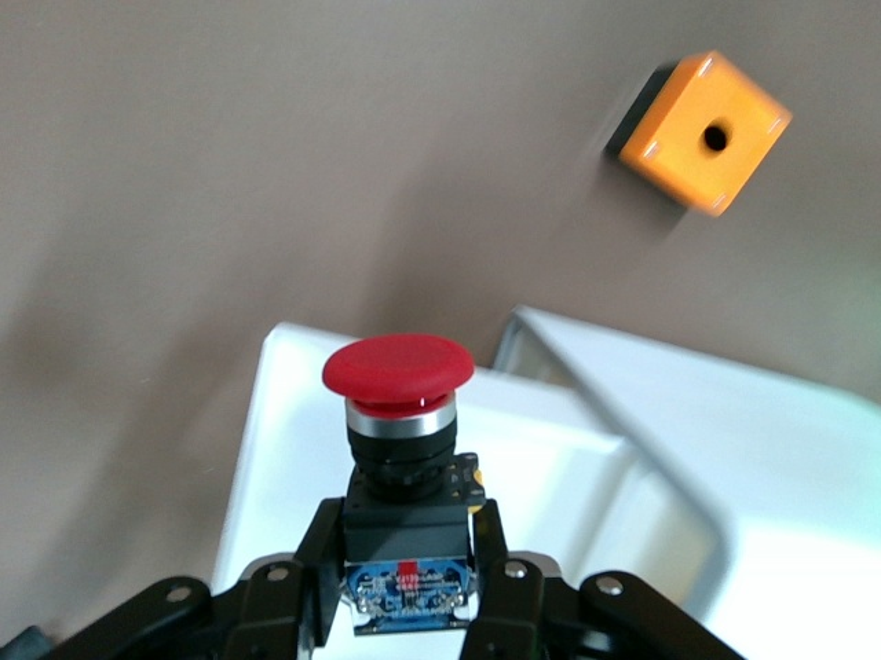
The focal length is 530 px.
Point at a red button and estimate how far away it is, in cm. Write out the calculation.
Location: (401, 373)
Endpoints: (322, 375), (472, 375)
Size in pixels = 472 - 322 = 150 px
Real size ≈ 3.9 cm
Distance = focal length × real size / size in pixels = 530 × 3.9 / 150 = 13.8 cm
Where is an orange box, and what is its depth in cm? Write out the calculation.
Location: (702, 131)
Endpoints: (657, 98), (756, 169)
Size in pixels = √((756 - 657)² + (169 - 98)²) = 122 px
Real size ≈ 8.5 cm
Distance = focal length × real size / size in pixels = 530 × 8.5 / 122 = 36.9 cm
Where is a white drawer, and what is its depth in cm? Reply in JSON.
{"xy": [771, 455], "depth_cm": 26.8}
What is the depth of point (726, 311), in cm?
47.0
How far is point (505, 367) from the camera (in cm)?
43.6
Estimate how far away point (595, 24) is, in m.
0.372
